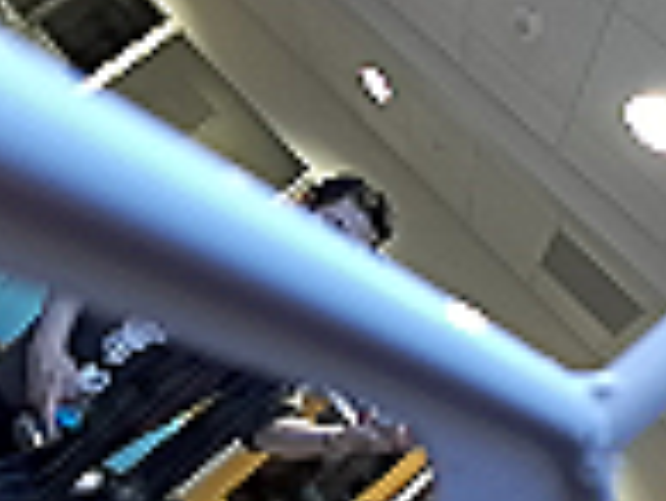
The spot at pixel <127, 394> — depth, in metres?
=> 1.054 metres
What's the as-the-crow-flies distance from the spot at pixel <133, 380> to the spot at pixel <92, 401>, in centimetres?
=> 7.6 centimetres
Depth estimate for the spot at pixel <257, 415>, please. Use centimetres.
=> 122.6 centimetres
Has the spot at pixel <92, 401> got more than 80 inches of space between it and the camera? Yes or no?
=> No
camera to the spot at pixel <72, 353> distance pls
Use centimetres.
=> 110.8 centimetres
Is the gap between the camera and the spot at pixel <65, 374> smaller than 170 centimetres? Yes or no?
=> Yes
